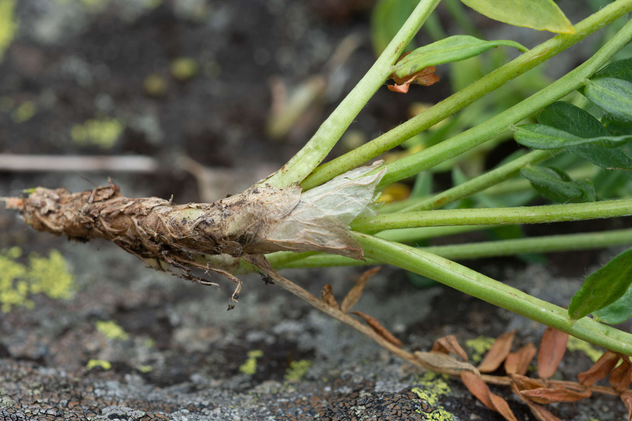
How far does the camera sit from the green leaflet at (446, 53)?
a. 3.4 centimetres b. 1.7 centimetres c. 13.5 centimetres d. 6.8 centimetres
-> d. 6.8 centimetres
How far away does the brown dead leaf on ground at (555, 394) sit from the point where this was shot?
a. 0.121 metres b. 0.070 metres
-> b. 0.070 metres
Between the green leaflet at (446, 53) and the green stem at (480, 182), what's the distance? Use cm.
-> 1.9 centimetres
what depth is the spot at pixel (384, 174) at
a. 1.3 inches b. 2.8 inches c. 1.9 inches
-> b. 2.8 inches
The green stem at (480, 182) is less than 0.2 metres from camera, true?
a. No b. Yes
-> b. Yes
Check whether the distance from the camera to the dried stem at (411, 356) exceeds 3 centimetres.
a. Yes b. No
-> a. Yes
